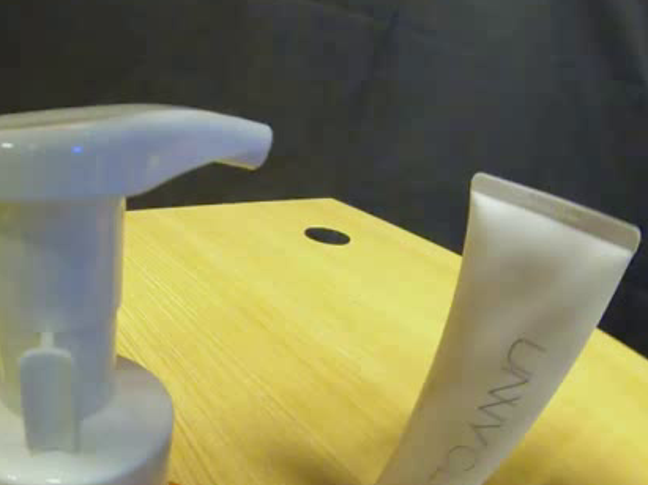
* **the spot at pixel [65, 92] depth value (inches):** 18.1
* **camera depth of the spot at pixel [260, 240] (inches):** 22.4
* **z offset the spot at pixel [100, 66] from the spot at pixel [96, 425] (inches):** 15.6
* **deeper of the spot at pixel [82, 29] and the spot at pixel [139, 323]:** spot at pixel [82, 29]
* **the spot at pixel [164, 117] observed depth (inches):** 2.8
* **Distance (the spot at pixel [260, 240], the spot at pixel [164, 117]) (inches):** 19.8
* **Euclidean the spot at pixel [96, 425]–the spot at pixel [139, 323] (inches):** 11.5
